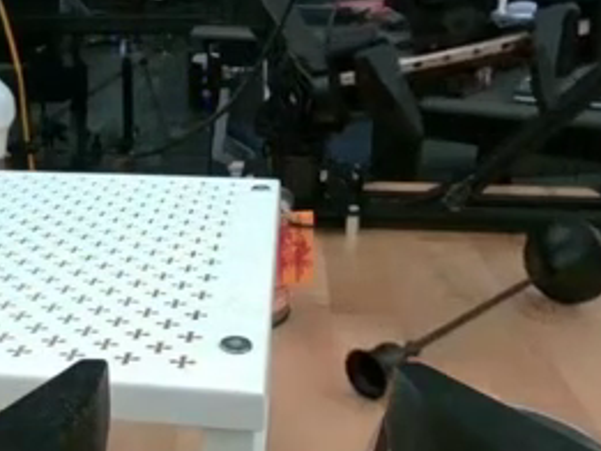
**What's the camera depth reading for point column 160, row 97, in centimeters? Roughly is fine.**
approx. 369 centimeters

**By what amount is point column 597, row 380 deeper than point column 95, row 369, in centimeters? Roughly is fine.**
approx. 41 centimeters

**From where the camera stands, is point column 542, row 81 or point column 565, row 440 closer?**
point column 565, row 440

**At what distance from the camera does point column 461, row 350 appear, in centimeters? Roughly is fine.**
approx. 53 centimeters

